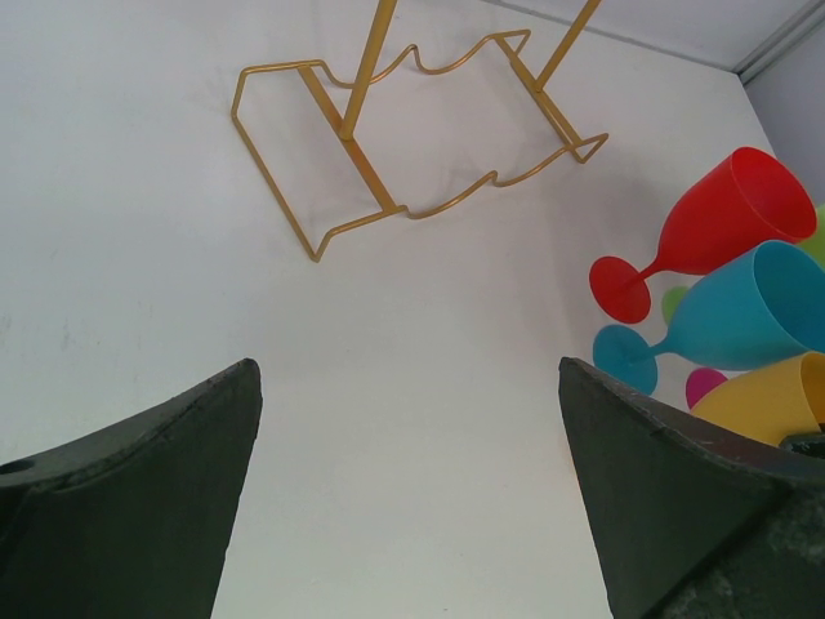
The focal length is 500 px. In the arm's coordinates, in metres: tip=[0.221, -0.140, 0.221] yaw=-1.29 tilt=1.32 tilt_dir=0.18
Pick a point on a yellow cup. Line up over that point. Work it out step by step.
Yellow cup: pixel (766, 405)
Where the gripper would land: (297, 464)
Offset right in the image ~ 0.242 m
Offset up in the image ~ 0.024 m
Image right, in the arm's axes = (cos(yaw), sin(yaw)) = (cos(-1.29), sin(-1.29)) = (0.277, -0.961)
Image up, in the arm's axes = (-sin(yaw), cos(yaw)) = (0.961, 0.277)
Move = offset right * image right + offset up * image up = 0.242 * (0.277, -0.961) + 0.024 * (0.961, 0.277) = (0.090, -0.226) m
New position = tip + move = (0.221, -0.140) + (0.090, -0.226) = (0.311, -0.366) m
Distance to move = sqrt(0.090**2 + (-0.226)**2) = 0.243 m
Lined up already (within 0.02 m)? 0.243 >= 0.02, so no
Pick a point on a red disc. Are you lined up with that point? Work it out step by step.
Red disc: pixel (625, 303)
Where the gripper would land: (297, 464)
Offset right in the image ~ 0.307 m
Offset up in the image ~ 0.167 m
Image right, in the arm's axes = (cos(yaw), sin(yaw)) = (cos(-1.29), sin(-1.29)) = (0.277, -0.961)
Image up, in the arm's axes = (-sin(yaw), cos(yaw)) = (0.961, 0.277)
Move = offset right * image right + offset up * image up = 0.307 * (0.277, -0.961) + 0.167 * (0.961, 0.277) = (0.246, -0.249) m
New position = tip + move = (0.221, -0.140) + (0.246, -0.249) = (0.467, -0.389) m
Distance to move = sqrt(0.246**2 + (-0.249)**2) = 0.350 m
Lined up (within 0.02 m)? 0.350 >= 0.02, so no
